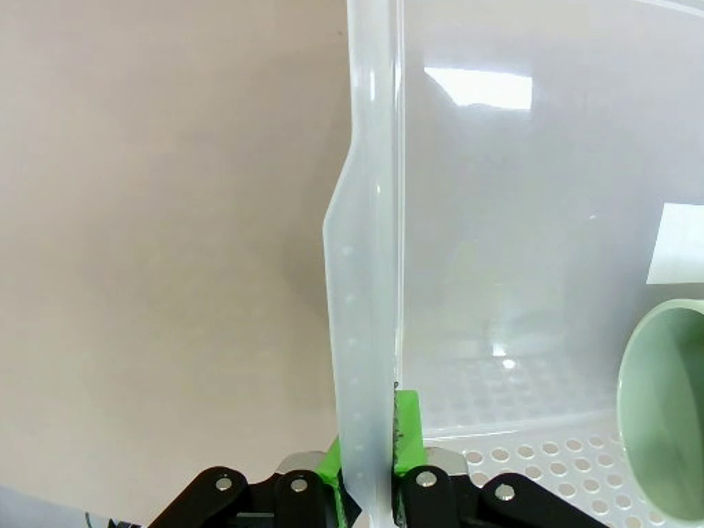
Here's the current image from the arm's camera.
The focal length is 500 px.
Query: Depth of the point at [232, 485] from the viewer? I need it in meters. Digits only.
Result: 0.10
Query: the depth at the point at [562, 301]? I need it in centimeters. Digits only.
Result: 20
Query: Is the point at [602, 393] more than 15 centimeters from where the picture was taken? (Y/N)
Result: Y
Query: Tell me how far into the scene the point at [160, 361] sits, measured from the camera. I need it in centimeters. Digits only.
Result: 24
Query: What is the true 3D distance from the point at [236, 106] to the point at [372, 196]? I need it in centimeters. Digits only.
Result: 11
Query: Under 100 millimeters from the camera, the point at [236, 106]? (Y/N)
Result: N
